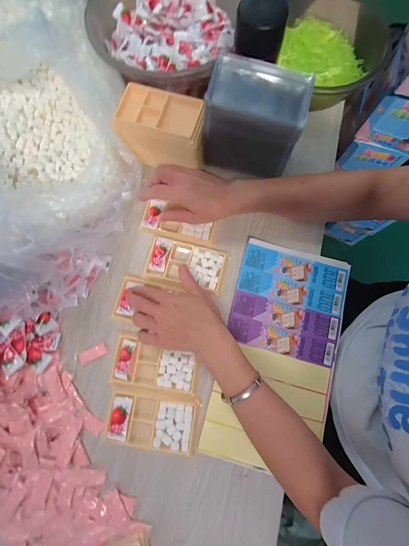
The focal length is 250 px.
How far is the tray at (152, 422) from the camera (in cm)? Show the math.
Endpoints: (109, 414), (196, 429)
Real span ≈ 12.8 cm
Apparent span = √((196 - 109)² + (429 - 414)²) = 88 px
Depth = focal length × real span / apparent span = 250 × 12.8 / 88 = 36.4 cm
